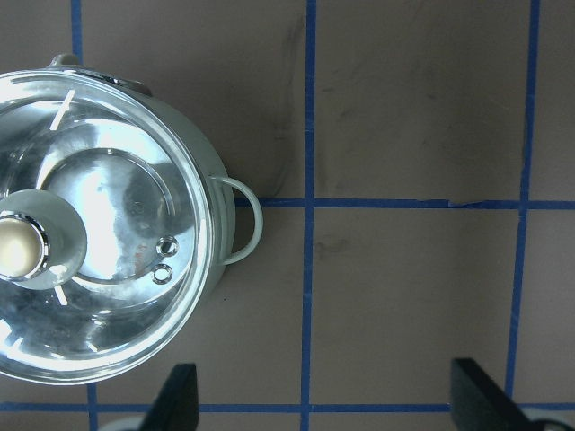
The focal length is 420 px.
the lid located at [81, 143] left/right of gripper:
left
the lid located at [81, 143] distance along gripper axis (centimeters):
23.7
